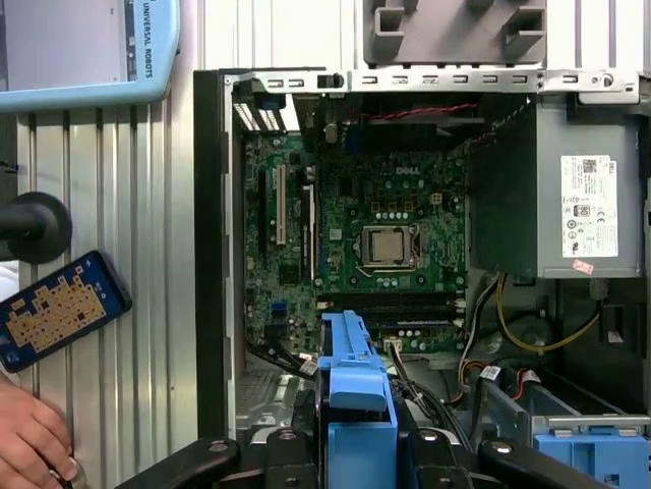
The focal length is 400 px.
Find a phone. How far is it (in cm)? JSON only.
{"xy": [71, 303], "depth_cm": 45.4}
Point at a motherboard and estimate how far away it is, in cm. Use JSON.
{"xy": [349, 229], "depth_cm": 44.7}
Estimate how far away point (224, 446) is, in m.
0.103
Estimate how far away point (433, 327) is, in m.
0.443
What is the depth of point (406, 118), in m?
0.302
